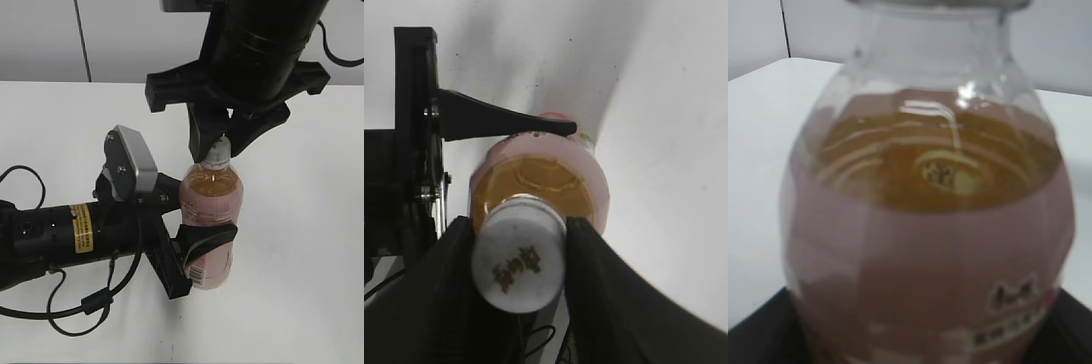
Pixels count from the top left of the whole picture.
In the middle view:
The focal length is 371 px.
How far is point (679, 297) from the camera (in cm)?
34.1
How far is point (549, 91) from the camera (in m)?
0.309
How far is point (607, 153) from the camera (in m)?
0.317
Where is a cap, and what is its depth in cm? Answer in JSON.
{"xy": [518, 266], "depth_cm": 10.9}
